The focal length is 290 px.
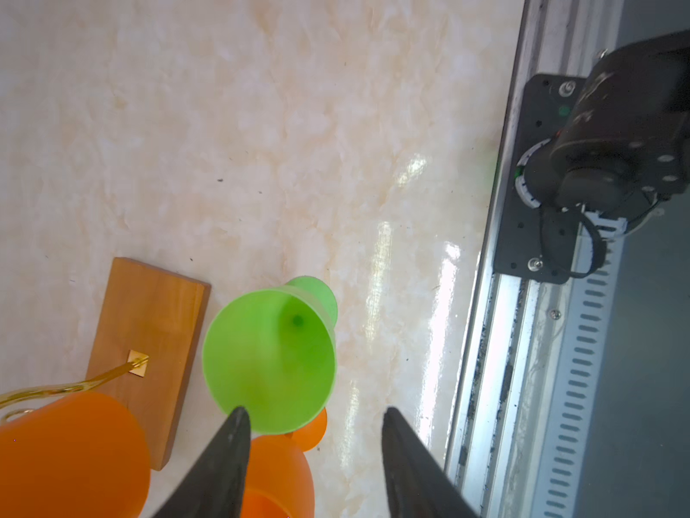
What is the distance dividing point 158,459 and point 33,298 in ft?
0.852

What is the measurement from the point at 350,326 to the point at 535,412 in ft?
0.696

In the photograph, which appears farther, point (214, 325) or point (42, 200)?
point (42, 200)

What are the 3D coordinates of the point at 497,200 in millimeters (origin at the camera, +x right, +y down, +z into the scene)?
(161, -58, 332)

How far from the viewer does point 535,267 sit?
32.4 centimetres

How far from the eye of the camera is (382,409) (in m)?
0.335

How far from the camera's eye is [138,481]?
0.152 metres

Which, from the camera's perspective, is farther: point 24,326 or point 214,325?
point 24,326

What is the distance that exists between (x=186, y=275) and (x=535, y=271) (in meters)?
0.393

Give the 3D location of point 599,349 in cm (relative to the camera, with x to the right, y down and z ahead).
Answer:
(26.1, 8.8, 33.2)

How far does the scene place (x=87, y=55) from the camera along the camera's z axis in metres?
0.340

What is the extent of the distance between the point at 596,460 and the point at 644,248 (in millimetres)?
210

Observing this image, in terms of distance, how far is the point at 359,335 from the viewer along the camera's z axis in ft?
1.102

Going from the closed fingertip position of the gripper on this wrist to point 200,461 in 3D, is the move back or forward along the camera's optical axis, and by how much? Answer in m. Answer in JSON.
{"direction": "back", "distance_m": 0.026}

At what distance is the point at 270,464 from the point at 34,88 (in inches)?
20.47

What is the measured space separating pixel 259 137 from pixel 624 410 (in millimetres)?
479

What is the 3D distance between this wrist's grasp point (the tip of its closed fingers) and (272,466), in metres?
0.140

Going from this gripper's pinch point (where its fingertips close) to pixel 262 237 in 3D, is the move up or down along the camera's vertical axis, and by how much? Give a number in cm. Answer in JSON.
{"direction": "up", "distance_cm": 7.5}

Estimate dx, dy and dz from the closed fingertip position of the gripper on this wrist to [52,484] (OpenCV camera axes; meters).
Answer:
(-0.122, 0.045, 0.024)

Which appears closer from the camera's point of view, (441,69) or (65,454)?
(65,454)

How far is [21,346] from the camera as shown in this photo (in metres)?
0.338

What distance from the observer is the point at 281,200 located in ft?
1.107

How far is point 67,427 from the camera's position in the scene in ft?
0.445

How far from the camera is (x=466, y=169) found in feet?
1.103

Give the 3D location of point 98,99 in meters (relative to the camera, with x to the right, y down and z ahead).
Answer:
(-0.318, -0.193, 0.340)
